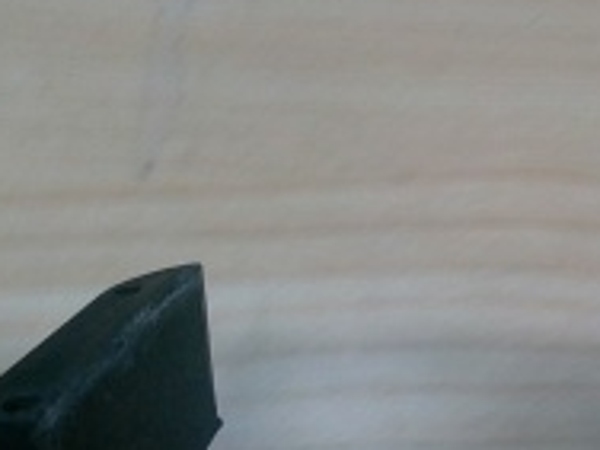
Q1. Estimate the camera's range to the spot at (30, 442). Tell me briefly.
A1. Looks like 6.6 cm.

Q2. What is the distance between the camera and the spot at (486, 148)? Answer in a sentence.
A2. I'd say 15.5 cm.

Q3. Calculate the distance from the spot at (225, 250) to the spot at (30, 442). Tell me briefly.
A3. Best guess: 7.9 cm.

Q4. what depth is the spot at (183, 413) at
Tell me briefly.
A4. Roughly 8.9 cm.

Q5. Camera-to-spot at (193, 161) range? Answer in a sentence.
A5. I'd estimate 15.9 cm.

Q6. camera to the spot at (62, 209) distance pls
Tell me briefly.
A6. Close to 15.3 cm.

